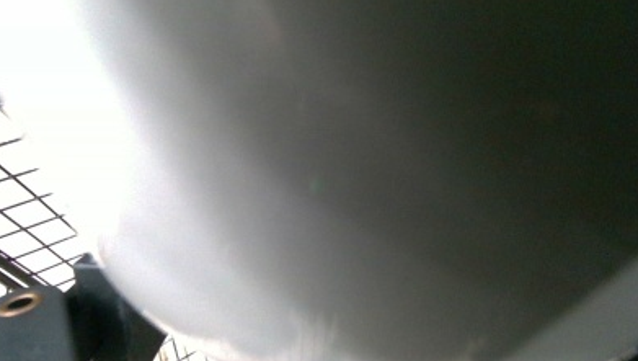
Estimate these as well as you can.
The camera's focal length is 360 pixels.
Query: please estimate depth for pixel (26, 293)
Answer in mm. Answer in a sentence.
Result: Pixel (26, 293) sits about 65 mm away.
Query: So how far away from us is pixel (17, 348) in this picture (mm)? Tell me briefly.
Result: Estimated at 55 mm.
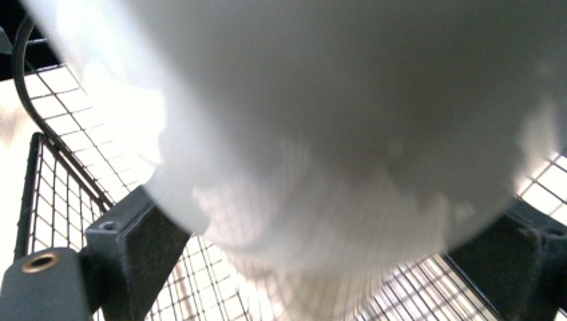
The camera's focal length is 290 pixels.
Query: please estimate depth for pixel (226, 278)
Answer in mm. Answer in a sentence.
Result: Pixel (226, 278) sits about 199 mm away.
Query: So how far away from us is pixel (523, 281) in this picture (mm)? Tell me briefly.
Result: Estimated at 61 mm.
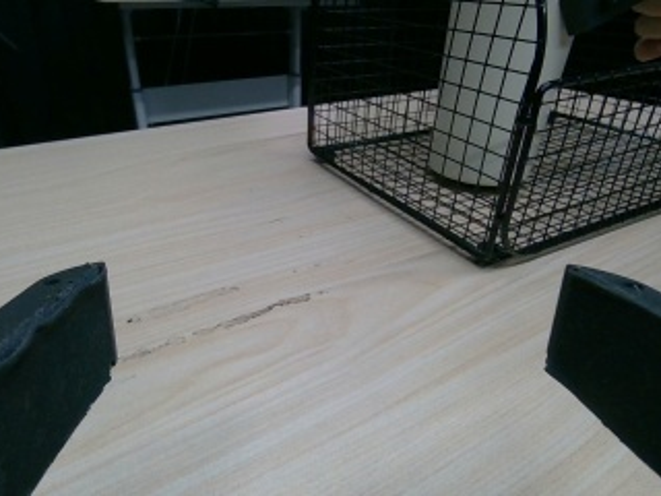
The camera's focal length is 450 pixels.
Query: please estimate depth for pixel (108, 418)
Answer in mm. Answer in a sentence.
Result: Pixel (108, 418) sits about 166 mm away.
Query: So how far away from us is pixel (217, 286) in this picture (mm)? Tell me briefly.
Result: Estimated at 241 mm.
